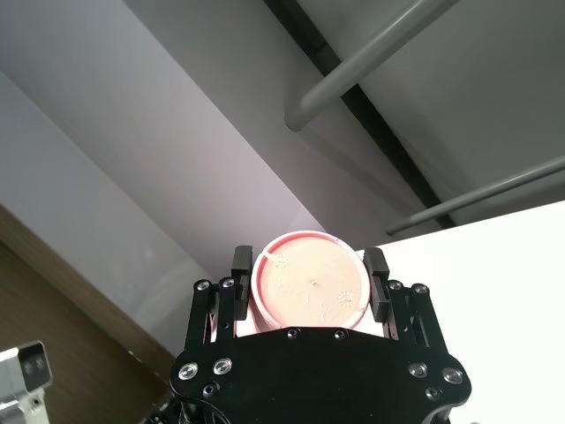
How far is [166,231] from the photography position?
1.043 m

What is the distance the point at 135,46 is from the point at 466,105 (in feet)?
2.326

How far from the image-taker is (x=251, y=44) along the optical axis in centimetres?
78.2

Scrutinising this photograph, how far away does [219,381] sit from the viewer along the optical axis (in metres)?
0.099

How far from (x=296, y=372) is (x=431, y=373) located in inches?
1.58

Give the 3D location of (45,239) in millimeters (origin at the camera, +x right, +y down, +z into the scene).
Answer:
(-629, 63, 906)

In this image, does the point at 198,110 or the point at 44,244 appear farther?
the point at 44,244

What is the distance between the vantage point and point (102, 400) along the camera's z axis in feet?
3.067

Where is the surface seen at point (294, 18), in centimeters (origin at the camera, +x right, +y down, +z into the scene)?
(2.6, -52.4, 91.5)

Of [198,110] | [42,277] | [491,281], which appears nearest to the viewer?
[491,281]

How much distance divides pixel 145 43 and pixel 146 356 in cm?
84.2

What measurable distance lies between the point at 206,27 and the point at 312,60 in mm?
319

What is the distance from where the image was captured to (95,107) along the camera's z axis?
83.2 cm

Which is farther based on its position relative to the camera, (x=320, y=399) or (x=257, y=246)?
(x=257, y=246)

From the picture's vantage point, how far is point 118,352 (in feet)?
3.275

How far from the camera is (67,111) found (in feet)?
2.953

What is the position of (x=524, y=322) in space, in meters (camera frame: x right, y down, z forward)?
(0.198, 0.088, 0.284)

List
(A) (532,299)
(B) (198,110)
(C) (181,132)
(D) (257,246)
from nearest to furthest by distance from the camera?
(A) (532,299), (B) (198,110), (C) (181,132), (D) (257,246)

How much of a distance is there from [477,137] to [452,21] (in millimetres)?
264

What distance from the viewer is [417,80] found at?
799 mm

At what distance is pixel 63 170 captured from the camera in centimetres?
95.0

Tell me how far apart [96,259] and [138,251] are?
0.108m

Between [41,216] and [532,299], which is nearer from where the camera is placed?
[532,299]
